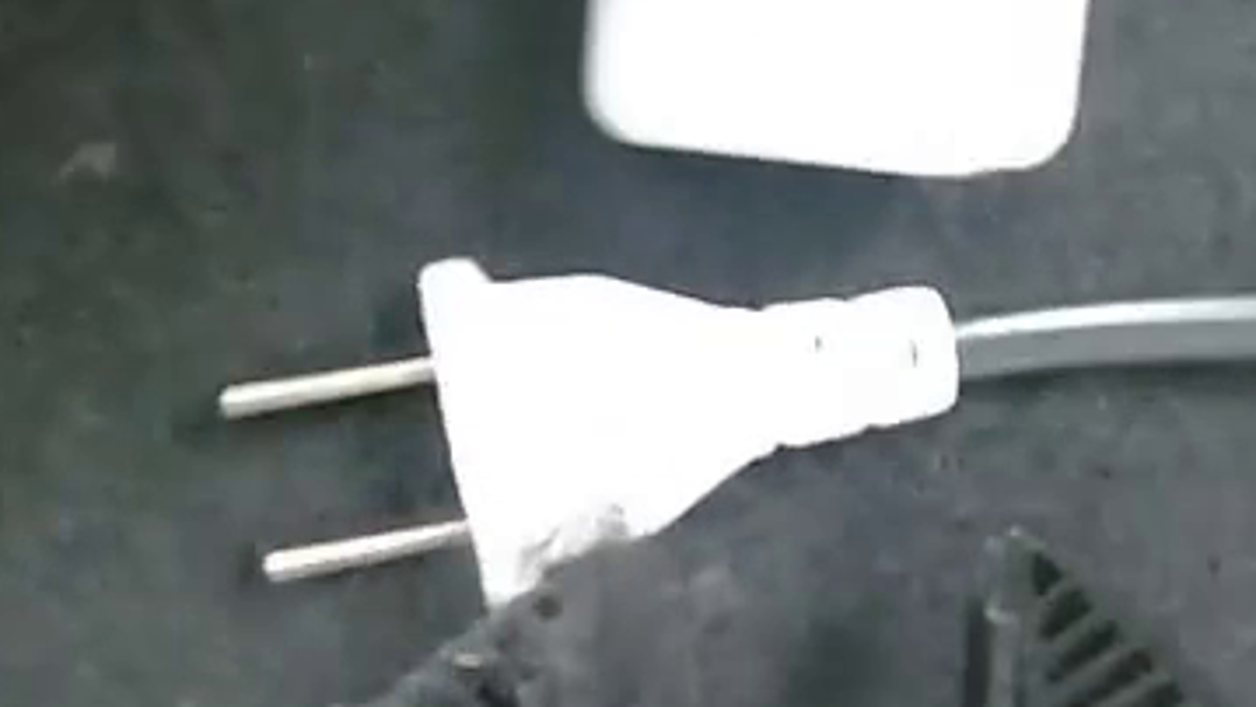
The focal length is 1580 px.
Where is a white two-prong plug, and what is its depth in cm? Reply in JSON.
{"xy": [603, 404], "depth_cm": 12.1}
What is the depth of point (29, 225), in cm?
10.9
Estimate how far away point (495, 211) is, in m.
0.118
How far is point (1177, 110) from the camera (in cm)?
13.3
